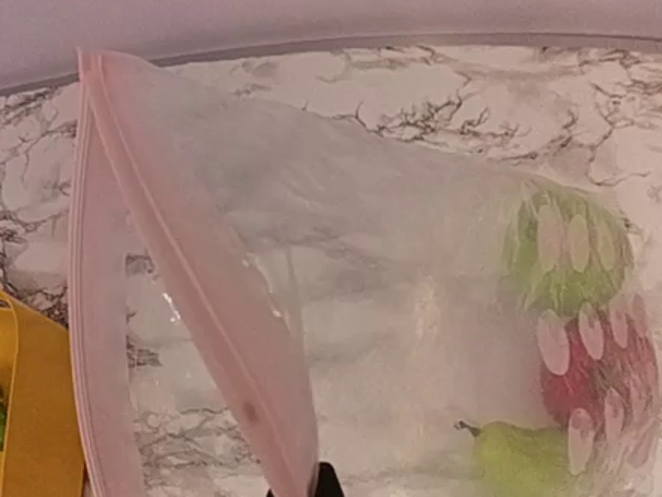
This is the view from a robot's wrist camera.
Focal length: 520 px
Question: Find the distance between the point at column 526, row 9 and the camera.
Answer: 43.1 cm

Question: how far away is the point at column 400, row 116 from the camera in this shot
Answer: 44.7 cm

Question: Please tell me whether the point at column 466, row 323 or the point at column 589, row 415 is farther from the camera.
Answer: the point at column 466, row 323

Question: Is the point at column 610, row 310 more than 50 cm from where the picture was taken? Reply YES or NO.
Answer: NO

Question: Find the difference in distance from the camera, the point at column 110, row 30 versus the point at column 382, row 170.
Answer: 9.0 cm

